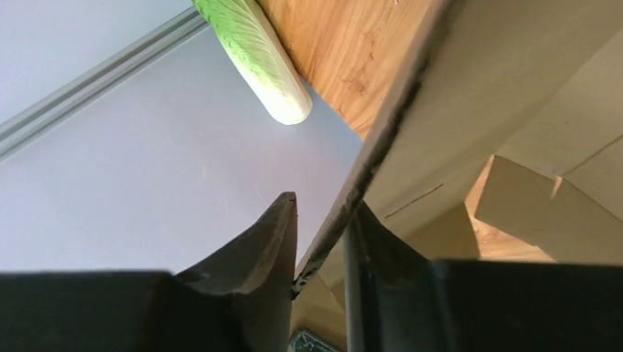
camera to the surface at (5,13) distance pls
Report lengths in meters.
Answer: 0.428
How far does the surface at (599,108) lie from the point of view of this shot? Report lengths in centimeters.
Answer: 27.7
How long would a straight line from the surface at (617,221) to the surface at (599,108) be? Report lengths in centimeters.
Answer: 11.2
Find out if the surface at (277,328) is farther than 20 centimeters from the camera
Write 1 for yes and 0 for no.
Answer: 0
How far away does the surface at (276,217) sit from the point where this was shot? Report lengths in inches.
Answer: 4.6
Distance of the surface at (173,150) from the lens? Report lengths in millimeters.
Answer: 627
